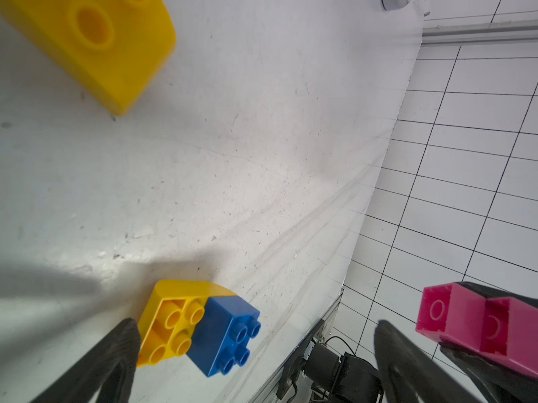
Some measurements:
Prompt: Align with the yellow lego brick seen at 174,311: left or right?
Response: Left.

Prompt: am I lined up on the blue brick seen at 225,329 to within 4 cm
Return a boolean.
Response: True

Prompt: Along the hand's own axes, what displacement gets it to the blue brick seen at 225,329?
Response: 1.7 cm to the left, then 2.3 cm down, then 1.7 cm forward.

